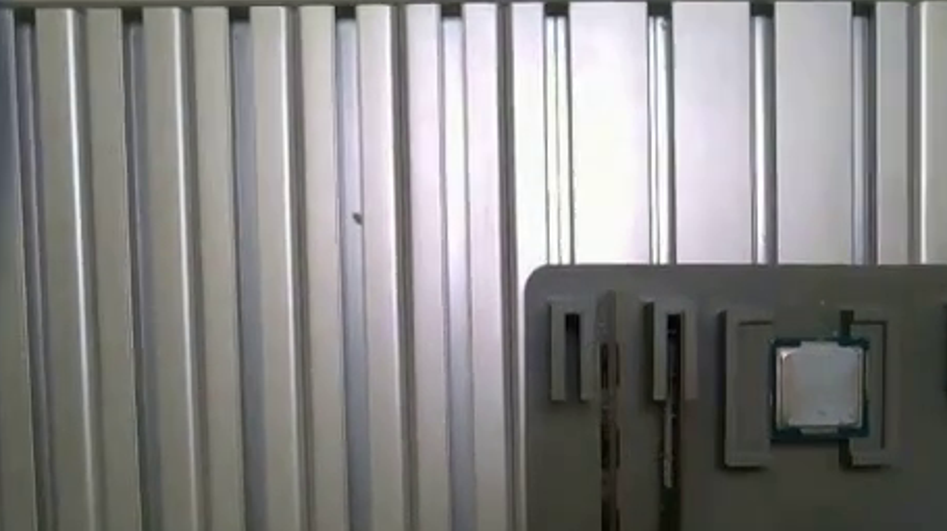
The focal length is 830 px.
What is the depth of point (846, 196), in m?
0.313
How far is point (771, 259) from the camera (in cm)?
31.3
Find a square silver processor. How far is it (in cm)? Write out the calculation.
Position in the image: (818, 373)
Edge pixels: (820, 342), (820, 432)
Span in pixels = 432 − 342 = 90 px
Real span ≈ 3.2 cm
Depth = focal length × real span / span in pixels = 830 × 3.2 / 90 = 29.5 cm
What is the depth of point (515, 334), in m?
0.312
